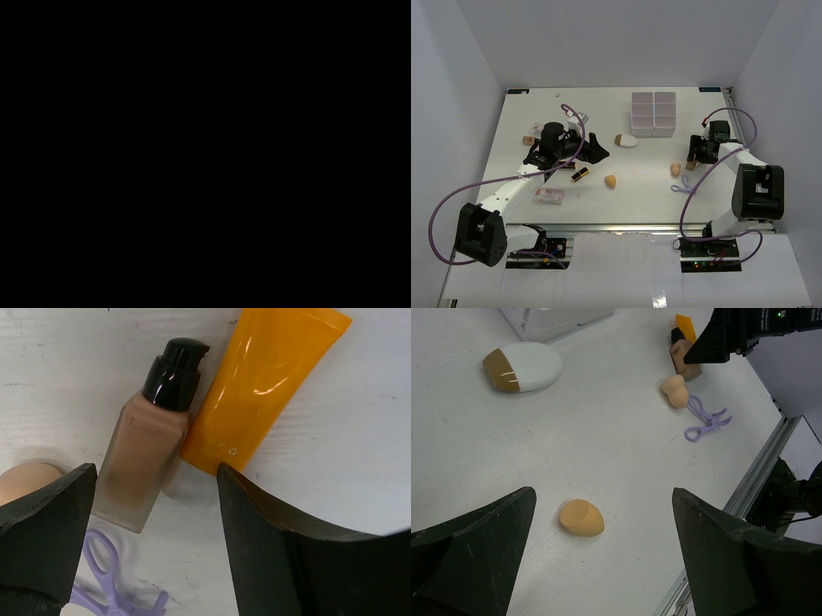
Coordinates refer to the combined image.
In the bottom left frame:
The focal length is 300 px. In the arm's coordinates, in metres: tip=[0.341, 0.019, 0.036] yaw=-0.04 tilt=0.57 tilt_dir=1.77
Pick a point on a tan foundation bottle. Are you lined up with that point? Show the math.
Tan foundation bottle: at (146, 472)
Spot straight below the gripper: (156, 472)
Gap right in the picture ≈ -0.003 m
Gap up in the picture ≈ 0.003 m
Picture right, in the arm's axes = (cos(yaw), sin(yaw)) = (cos(-0.04), sin(-0.04)) = (0.999, -0.040)
Picture up, in the arm's axes = (-sin(yaw), cos(yaw)) = (0.040, 0.999)
Move = gap right × picture right + gap up × picture up = -0.003 × (0.999, -0.040) + 0.003 × (0.040, 0.999) = (-0.003, 0.003) m
Target = tip + move = (0.341, 0.019) + (-0.003, 0.003) = (0.338, 0.022) m
Length of the move = √((-0.003)² + 0.003²) = 0.004 m
Lined up (within 0.02 m)? 0.004 < 0.02, so yes
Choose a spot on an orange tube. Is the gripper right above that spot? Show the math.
Orange tube: at (267, 381)
Spot straight below the gripper: (156, 472)
Gap right in the picture ≈ 0.050 m
Gap up in the picture ≈ 0.045 m
Picture right, in the arm's axes = (cos(yaw), sin(yaw)) = (cos(-0.04), sin(-0.04)) = (0.999, -0.040)
Picture up, in the arm's axes = (-sin(yaw), cos(yaw)) = (0.040, 0.999)
Move = gap right × picture right + gap up × picture up = 0.050 × (0.999, -0.040) + 0.045 × (0.040, 0.999) = (0.052, 0.043) m
Target = tip + move = (0.341, 0.019) + (0.052, 0.043) = (0.393, 0.062) m
Length of the move = √(0.052² + 0.043²) = 0.067 m
Lined up (within 0.02 m)? 0.067 ≥ 0.02, so no
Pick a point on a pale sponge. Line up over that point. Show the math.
Pale sponge: at (21, 483)
Spot straight below the gripper: (156, 472)
Gap right in the picture ≈ -0.074 m
Gap up in the picture ≈ -0.012 m
Picture right, in the arm's axes = (cos(yaw), sin(yaw)) = (cos(-0.04), sin(-0.04)) = (0.999, -0.040)
Picture up, in the arm's axes = (-sin(yaw), cos(yaw)) = (0.040, 0.999)
Move = gap right × picture right + gap up × picture up = -0.074 × (0.999, -0.040) + (-0.012) × (0.040, 0.999) = (-0.074, -0.009) m
Target = tip + move = (0.341, 0.019) + (-0.074, -0.009) = (0.267, 0.010) m
Length of the move = √((-0.074)² + (-0.009)²) = 0.075 m
Lined up already (within 0.02 m)? 0.075 ≥ 0.02, so no
